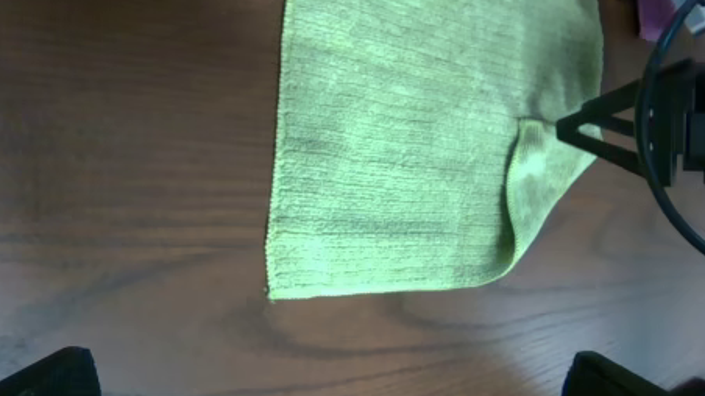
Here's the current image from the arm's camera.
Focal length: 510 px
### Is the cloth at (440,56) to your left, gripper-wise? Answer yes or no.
no

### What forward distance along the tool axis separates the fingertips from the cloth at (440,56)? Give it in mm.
280 mm

